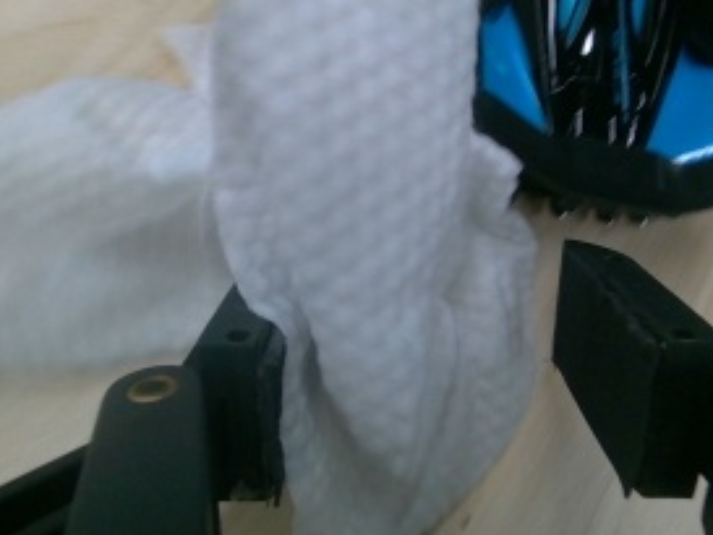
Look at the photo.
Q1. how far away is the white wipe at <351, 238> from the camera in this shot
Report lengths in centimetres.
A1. ~7.3 centimetres

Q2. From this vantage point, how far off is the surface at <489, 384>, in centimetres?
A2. ~9.0 centimetres

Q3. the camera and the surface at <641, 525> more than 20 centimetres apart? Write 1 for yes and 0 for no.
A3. 0

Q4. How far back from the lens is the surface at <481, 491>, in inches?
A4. ~4.3 inches

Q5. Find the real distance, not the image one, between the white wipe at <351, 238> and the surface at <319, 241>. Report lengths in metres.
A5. ~0.004 metres

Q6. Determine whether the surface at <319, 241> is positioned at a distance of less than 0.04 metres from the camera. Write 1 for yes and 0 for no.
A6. 0

